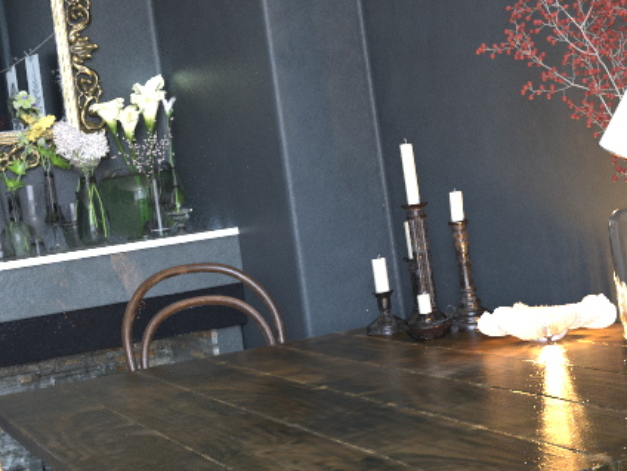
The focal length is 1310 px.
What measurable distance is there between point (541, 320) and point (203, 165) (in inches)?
84.1

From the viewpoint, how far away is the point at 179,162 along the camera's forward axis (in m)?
4.59

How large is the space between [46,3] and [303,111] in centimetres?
129

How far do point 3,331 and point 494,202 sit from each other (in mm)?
1543

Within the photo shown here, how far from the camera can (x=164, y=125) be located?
4.64m

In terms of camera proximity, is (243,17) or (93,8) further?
(93,8)

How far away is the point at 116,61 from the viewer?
4580 millimetres

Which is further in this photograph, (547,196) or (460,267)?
(547,196)

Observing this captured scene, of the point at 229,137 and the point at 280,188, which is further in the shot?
the point at 229,137

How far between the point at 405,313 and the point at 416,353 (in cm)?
122

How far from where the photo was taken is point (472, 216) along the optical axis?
3295mm

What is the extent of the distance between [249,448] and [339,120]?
6.46 ft

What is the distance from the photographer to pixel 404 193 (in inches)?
143

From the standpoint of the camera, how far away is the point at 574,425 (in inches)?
65.7

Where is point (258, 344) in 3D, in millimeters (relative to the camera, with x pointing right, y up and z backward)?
(-170, -333, -4069)

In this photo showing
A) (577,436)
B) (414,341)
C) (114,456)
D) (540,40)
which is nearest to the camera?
(577,436)

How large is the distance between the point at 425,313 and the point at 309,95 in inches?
44.5

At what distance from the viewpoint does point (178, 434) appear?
6.62 feet

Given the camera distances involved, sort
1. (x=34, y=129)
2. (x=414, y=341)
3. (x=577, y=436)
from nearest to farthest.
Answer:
1. (x=577, y=436)
2. (x=414, y=341)
3. (x=34, y=129)

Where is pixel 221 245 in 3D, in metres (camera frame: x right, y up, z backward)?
(-0.29, -0.03, -4.08)

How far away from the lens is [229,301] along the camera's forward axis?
3.21m

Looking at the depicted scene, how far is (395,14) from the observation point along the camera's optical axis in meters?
3.53

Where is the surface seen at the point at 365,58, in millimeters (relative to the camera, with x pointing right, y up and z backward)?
(150, 506, -3727)
